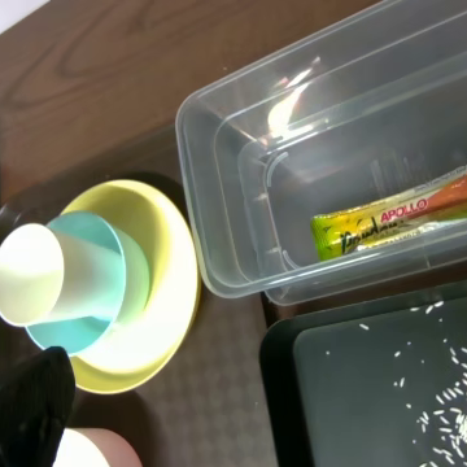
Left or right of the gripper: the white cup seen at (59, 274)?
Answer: left
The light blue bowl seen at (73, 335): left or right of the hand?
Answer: left
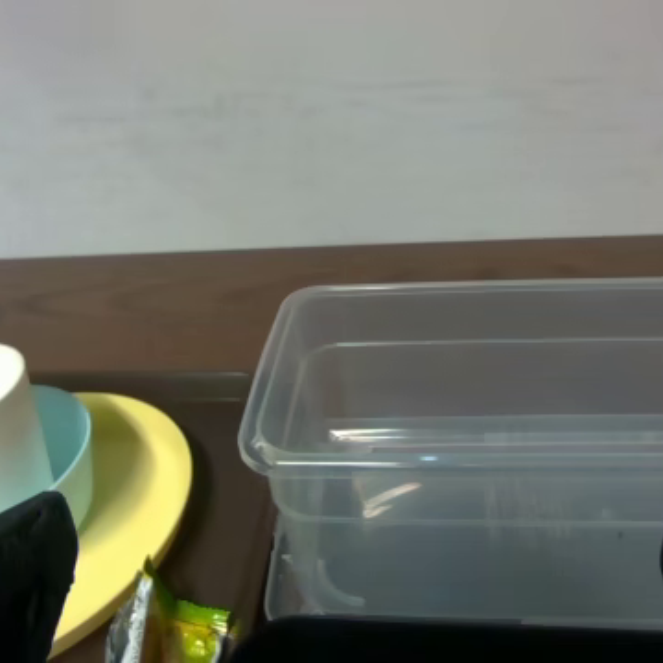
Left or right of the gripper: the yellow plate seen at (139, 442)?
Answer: left
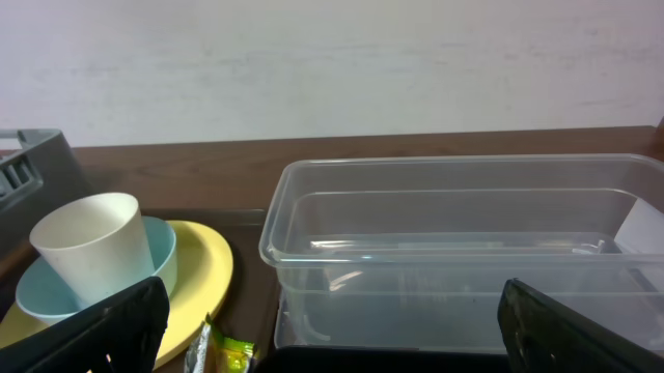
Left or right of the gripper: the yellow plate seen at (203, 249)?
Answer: left
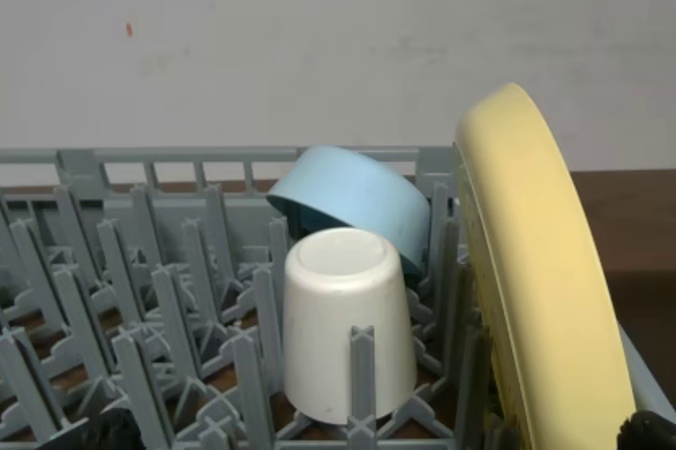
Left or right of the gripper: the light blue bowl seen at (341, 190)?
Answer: left
